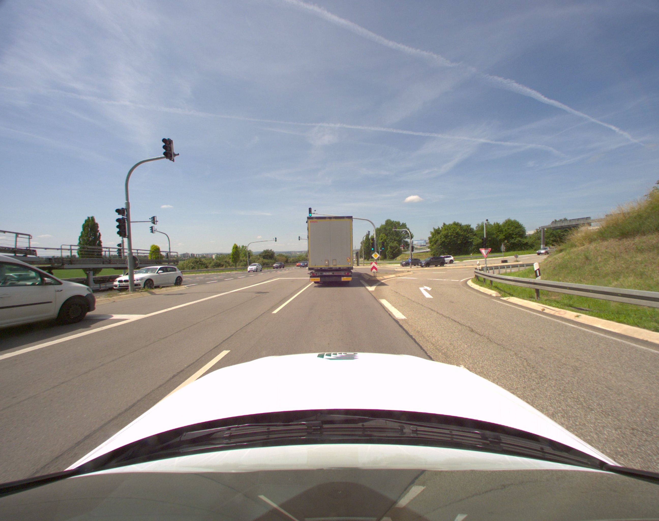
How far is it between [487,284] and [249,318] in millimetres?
11607

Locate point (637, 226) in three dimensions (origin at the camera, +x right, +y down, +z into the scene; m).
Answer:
(12.37, -1.30, 10.06)

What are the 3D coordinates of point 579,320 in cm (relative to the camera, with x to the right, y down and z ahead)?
(589, 144, 592)

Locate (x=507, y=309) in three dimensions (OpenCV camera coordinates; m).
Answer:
(5.19, 1.48, 7.38)

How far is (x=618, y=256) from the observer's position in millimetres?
9830

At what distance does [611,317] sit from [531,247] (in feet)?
243

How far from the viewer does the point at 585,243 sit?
13060mm

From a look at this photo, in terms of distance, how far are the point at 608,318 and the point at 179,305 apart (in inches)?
467

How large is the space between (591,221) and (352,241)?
12518mm

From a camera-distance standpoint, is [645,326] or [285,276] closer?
[645,326]

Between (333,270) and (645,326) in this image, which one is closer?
(645,326)

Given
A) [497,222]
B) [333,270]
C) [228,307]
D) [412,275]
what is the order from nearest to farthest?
[228,307], [333,270], [412,275], [497,222]

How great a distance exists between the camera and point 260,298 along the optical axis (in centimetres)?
1002

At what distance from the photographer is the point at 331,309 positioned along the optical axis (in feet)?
24.9

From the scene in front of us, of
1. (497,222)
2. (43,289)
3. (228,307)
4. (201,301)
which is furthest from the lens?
(497,222)

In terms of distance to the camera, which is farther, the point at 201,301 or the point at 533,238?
the point at 533,238

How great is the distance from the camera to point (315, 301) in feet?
30.1

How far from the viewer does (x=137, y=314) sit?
716 centimetres

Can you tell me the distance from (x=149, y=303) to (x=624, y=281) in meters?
16.4

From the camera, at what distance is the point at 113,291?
1061 cm

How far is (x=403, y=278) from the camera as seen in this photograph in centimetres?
1996

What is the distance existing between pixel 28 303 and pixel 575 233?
2197 cm

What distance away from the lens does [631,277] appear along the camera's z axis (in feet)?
26.2
